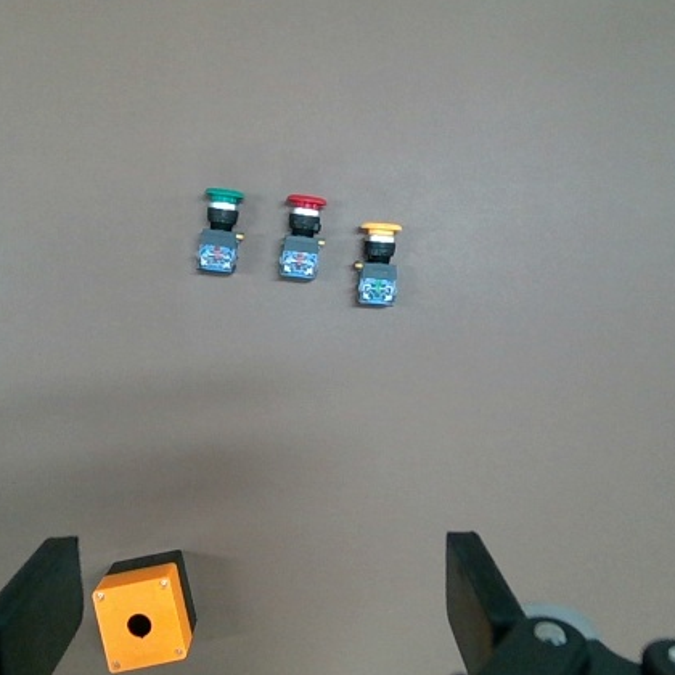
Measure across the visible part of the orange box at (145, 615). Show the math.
Real size ~ 9.5 cm
Edge pixels: (134, 560), (155, 664)
Apparent size = sqrt((155 - 134)**2 + (664 - 560)**2) = 106 px
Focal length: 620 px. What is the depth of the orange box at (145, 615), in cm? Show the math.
Depth = focal length * real size / apparent size = 620 * 9.5 / 106 = 55.6 cm
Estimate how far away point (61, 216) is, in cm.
60.7
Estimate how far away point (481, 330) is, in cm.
61.7
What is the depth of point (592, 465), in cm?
62.2
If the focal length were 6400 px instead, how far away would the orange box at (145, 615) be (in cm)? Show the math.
Depth = focal length * real size / apparent size = 6400 * 9.5 / 106 = 573.6 cm
